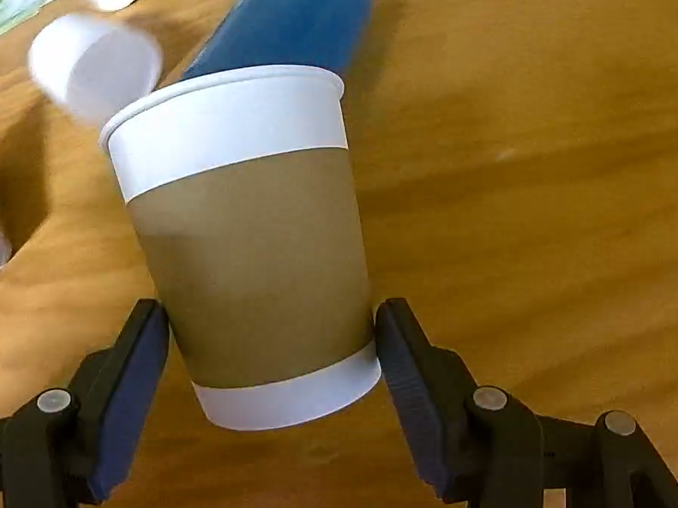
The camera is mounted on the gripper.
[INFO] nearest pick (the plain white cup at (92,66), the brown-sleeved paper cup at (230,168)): brown-sleeved paper cup
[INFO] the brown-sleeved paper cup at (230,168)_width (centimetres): 5.1
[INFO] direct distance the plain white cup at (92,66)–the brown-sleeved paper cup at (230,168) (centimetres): 19.2
